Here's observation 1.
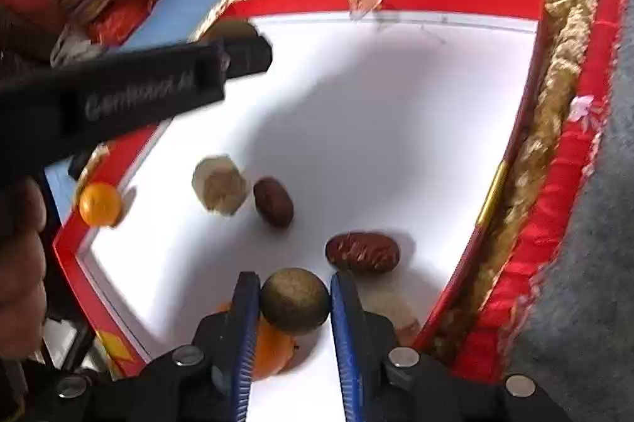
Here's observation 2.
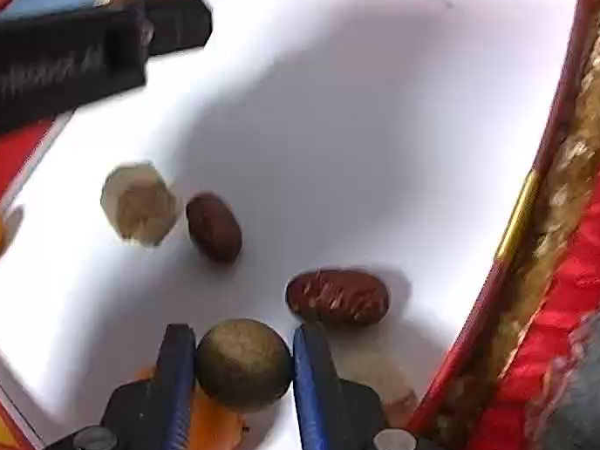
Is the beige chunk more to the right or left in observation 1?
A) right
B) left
B
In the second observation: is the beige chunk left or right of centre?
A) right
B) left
B
